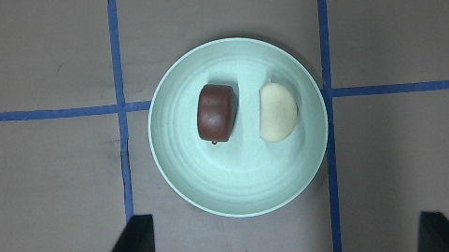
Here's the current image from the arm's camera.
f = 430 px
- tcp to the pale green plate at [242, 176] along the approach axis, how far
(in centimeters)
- ~33.8 cm
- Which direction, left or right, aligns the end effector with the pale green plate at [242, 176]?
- left
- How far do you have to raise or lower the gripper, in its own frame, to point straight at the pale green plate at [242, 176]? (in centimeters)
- 10.6 cm down
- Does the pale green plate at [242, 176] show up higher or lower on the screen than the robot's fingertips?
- higher
